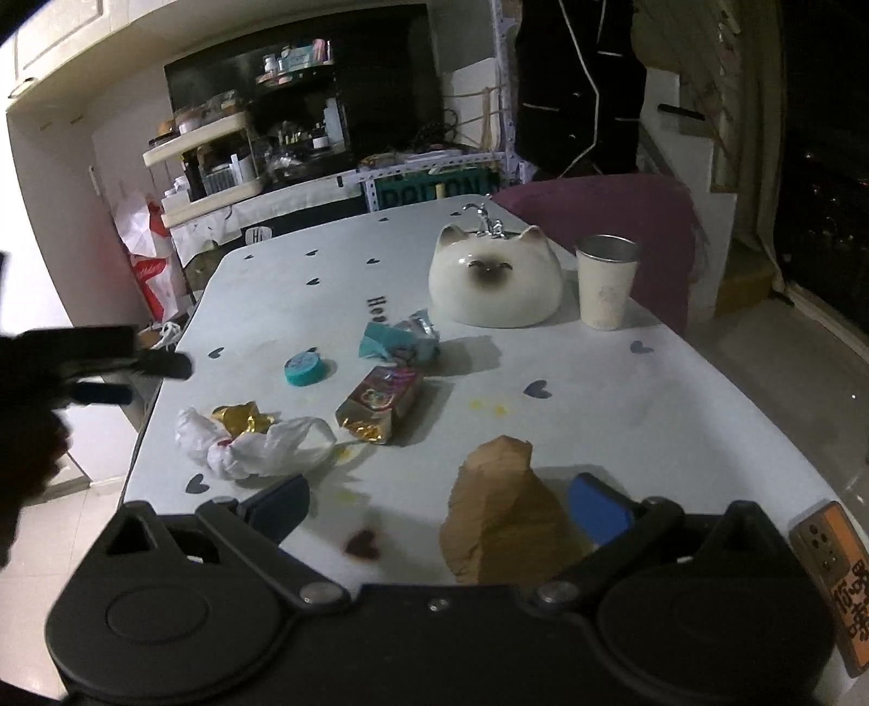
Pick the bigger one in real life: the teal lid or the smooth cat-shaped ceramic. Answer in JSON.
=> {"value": "smooth cat-shaped ceramic"}
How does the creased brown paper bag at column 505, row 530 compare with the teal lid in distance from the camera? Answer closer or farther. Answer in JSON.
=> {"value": "closer"}
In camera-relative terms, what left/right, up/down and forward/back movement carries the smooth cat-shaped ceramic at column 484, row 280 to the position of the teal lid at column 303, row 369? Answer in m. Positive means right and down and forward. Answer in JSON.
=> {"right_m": -0.212, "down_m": 0.105, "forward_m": -0.013}
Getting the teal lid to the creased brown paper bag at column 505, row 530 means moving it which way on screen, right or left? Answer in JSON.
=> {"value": "right"}
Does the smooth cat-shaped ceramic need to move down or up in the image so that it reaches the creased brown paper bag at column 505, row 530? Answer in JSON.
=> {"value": "down"}
